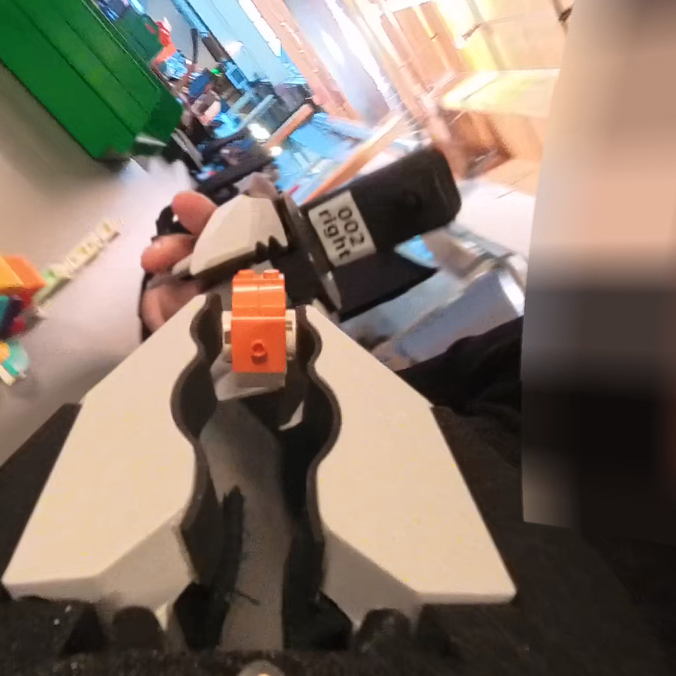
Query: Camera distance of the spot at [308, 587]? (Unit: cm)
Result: 26.4
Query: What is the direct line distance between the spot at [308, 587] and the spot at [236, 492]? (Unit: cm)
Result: 6.5
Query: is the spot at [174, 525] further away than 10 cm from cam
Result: no
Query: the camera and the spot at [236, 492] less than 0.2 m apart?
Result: no
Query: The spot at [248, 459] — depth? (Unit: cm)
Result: 31.3
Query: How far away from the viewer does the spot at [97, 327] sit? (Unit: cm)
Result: 25.9
